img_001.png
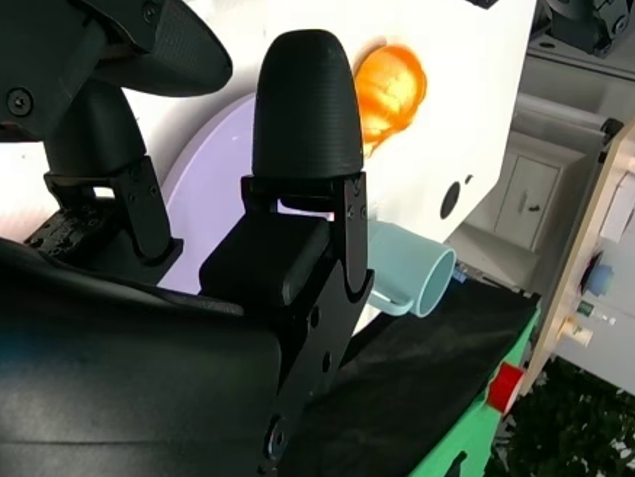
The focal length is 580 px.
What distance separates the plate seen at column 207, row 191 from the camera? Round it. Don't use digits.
thirty-eight centimetres
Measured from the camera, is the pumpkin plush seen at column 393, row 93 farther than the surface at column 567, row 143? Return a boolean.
false
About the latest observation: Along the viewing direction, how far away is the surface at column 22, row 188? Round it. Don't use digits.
twenty-seven centimetres
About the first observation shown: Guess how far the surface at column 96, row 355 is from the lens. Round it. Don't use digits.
six centimetres
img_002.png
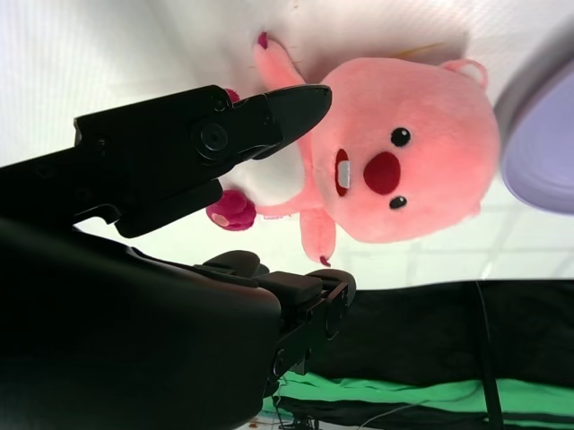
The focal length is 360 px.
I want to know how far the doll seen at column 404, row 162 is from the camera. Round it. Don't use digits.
nineteen centimetres
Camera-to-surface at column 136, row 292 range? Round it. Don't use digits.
six centimetres
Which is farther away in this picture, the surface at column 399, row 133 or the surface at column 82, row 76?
the surface at column 82, row 76
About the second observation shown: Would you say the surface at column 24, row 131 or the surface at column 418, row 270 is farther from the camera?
the surface at column 418, row 270
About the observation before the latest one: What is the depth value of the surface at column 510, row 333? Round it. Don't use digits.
one hundred nineteen centimetres
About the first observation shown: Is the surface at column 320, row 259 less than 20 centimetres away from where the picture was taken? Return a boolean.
true
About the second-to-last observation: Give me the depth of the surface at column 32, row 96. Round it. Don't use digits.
seven centimetres
